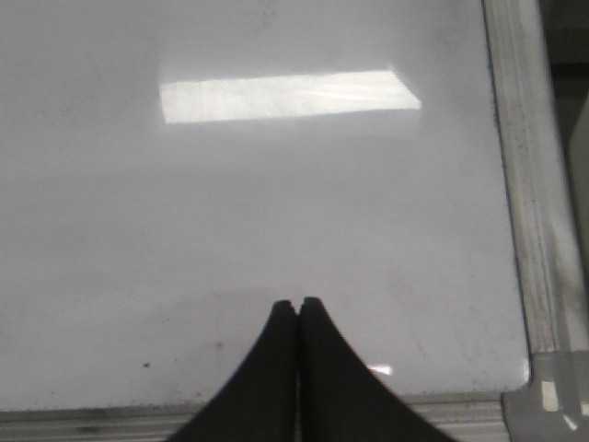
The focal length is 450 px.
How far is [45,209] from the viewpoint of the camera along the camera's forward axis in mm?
159

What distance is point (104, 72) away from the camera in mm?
169

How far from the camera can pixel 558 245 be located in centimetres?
15.0

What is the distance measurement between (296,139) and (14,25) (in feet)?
0.38

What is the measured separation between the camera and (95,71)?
16.9 centimetres

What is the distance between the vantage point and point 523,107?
0.16 metres

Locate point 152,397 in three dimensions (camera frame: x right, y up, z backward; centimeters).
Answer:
(-4.6, -5.8, -14.3)

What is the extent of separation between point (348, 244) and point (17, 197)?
0.387 feet

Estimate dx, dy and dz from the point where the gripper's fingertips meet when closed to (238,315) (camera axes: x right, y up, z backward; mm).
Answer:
(-21, -4, -36)

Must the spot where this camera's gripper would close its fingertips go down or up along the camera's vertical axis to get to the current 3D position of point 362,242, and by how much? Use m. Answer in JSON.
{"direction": "up", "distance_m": 0.021}

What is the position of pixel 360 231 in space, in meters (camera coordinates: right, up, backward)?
(0.022, -0.007, -0.157)

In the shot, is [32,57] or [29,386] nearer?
[29,386]

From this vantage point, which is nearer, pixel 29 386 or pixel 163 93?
pixel 29 386

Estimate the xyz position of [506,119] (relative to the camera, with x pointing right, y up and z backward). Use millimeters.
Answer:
(74, 33, -161)

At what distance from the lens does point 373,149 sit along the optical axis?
163 mm

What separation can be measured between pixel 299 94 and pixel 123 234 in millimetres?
81

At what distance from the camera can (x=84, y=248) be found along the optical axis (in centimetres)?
15.7

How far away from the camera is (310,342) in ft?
0.30

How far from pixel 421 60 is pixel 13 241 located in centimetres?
16.1

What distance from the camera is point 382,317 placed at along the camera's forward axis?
0.15 meters

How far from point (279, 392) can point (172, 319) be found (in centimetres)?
8.9

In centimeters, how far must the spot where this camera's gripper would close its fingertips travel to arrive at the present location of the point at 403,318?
4.8

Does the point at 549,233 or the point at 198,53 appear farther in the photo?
the point at 198,53

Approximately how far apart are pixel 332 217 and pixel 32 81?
0.12 meters

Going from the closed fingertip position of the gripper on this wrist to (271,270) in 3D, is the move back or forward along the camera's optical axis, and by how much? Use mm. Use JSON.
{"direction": "forward", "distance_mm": 40}
